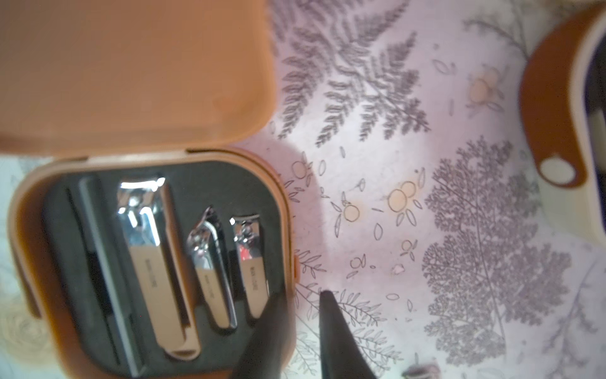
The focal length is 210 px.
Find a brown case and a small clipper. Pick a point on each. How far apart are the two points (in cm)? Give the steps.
Brown case: pixel (95, 65), depth ≈ 8.1 cm
Small clipper: pixel (247, 228), depth ≈ 9.9 cm
Offset across the image ≈ 8.1 cm
Depth offset = 9.9 - 8.1 = 1.8 cm
Distance = √(offset across the image² + depth offset²) = √(8.1² + 1.8²) = 8.3 cm
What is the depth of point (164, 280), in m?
0.10
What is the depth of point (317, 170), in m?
0.10
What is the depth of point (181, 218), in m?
0.10
